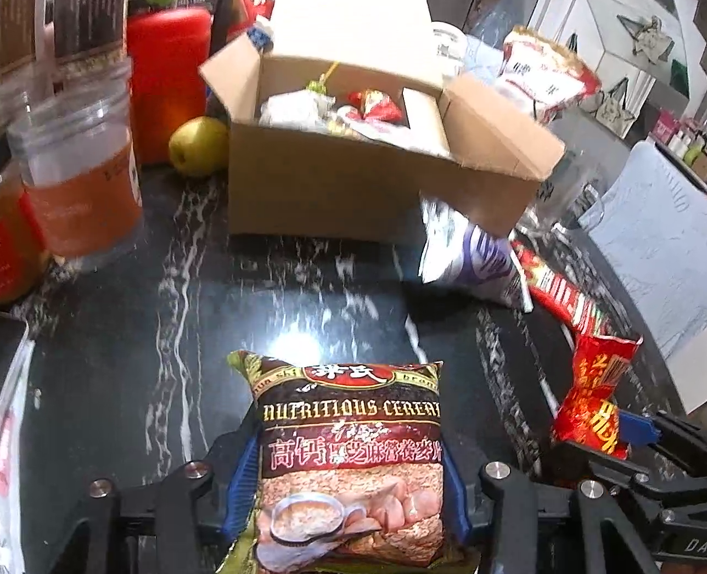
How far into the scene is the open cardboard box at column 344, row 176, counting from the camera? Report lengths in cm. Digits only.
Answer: 20.5
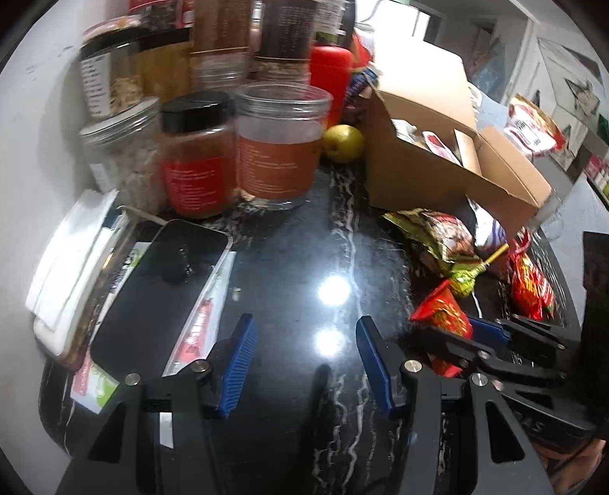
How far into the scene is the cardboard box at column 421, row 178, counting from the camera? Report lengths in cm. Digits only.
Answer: 21.2
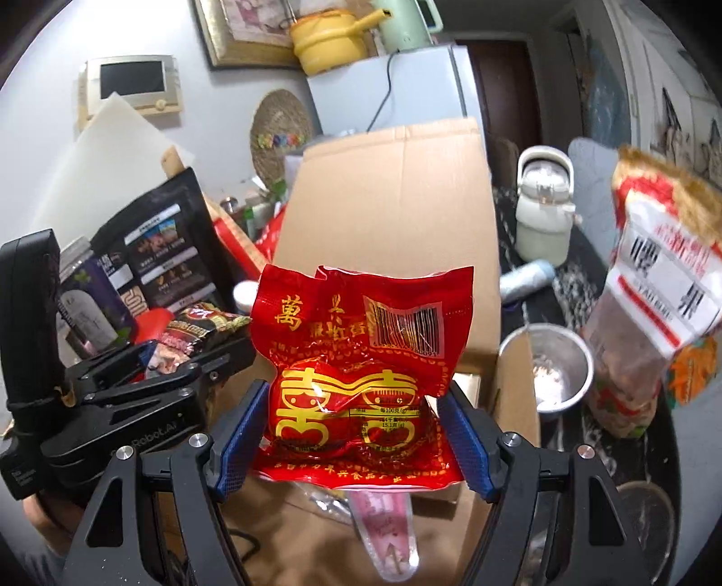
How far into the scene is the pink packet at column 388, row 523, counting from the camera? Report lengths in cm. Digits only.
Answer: 14.6
